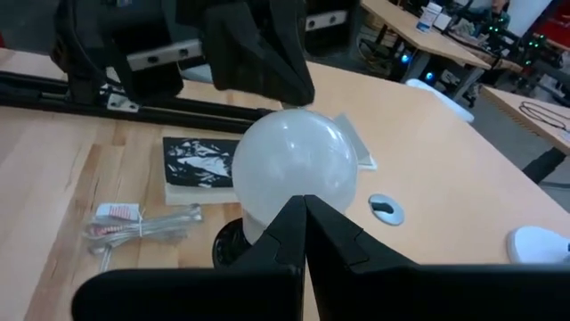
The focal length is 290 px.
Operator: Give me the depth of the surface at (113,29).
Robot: 16.2 cm
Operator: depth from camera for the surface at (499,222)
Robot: 64.9 cm
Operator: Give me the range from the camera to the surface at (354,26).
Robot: 24.5 cm
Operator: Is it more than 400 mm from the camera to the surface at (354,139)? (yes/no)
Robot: Yes
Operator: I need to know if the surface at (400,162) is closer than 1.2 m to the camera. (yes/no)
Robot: Yes
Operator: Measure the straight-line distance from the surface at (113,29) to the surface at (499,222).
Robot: 79.0 cm
